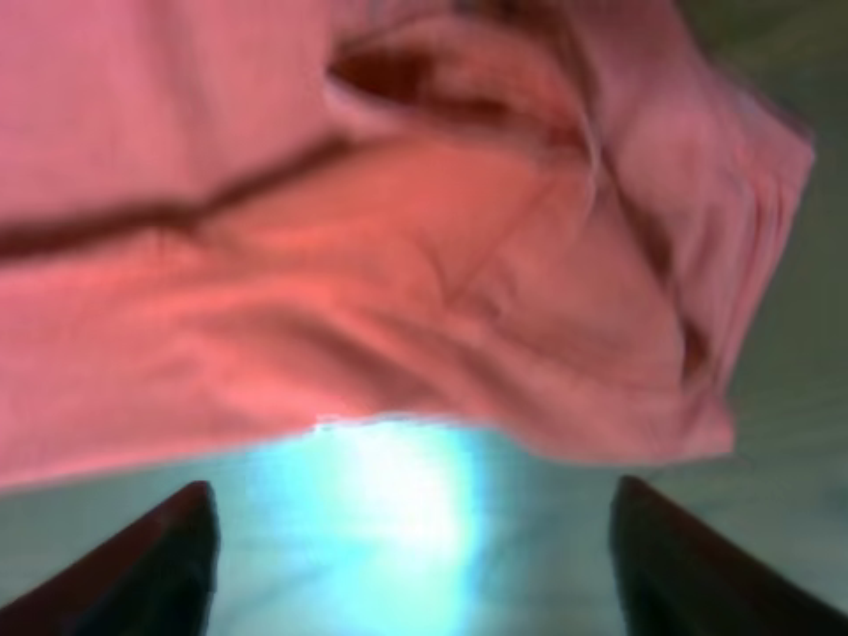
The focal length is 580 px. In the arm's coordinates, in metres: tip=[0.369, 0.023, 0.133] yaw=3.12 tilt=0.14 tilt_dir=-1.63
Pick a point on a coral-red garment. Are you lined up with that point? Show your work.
Coral-red garment: at (495, 271)
Where the gripper would land: (410, 299)
Offset right in the picture ~ 0.034 m
Offset up in the picture ~ 0.013 m
Picture right, in the arm's axes = (cos(yaw), sin(yaw)) = (cos(3.12), sin(3.12)) = (-1.000, 0.022)
Picture up, in the arm's axes = (-sin(yaw), cos(yaw)) = (-0.022, -1.000)
Move = offset right * picture right + offset up * picture up = 0.034 * (-1.000, 0.022) + 0.013 * (-0.022, -1.000) = (-0.034, -0.012) m
Target = tip + move = (0.369, 0.023) + (-0.034, -0.012) = (0.335, 0.011) m
Length of the move = sqrt((-0.034)**2 + (-0.012)**2) = 0.036 m
Lined up (within 0.02 m)? 0.036 >= 0.02, so no
